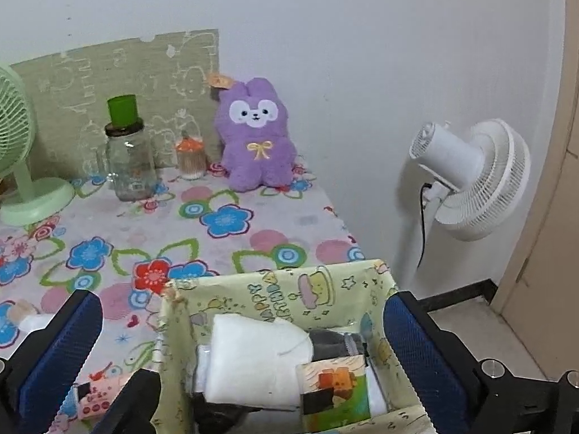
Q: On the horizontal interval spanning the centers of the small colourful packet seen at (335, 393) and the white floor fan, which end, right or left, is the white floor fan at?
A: Right.
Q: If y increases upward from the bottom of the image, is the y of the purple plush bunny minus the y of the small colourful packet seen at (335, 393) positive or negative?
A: Positive.
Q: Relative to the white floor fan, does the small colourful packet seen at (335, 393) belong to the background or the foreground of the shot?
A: The foreground.
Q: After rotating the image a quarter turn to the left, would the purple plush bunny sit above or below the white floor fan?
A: Below.
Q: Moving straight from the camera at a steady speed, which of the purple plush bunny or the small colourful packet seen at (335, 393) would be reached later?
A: The purple plush bunny.
